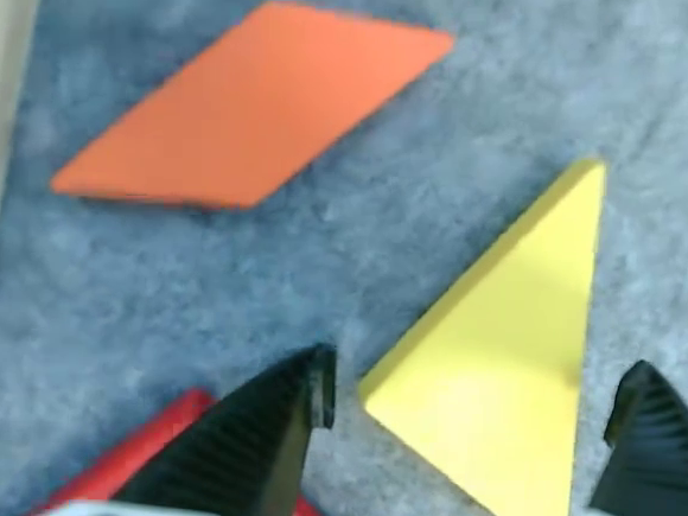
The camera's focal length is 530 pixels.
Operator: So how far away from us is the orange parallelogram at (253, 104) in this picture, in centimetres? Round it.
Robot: 10
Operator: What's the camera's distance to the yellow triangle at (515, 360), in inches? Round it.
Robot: 4
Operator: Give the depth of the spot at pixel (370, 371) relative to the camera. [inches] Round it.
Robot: 5
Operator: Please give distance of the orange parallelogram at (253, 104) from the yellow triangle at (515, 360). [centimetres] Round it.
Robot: 7
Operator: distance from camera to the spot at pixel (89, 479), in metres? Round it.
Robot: 0.11
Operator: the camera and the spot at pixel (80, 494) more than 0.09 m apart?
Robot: Yep
